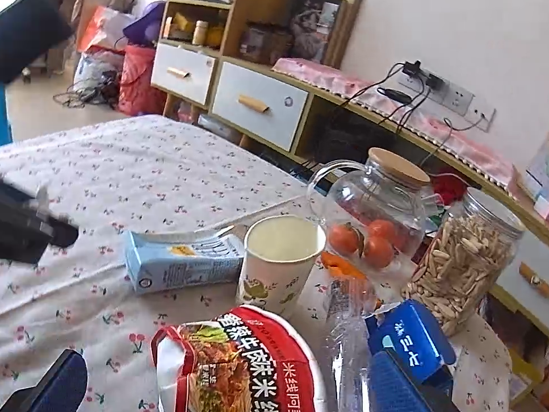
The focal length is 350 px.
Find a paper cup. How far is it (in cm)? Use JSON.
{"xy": [282, 248], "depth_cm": 26.7}
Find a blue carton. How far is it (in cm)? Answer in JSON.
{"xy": [159, 261], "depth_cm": 27.9}
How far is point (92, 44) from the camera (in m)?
1.682
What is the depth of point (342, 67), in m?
1.093
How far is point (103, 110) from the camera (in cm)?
161.4
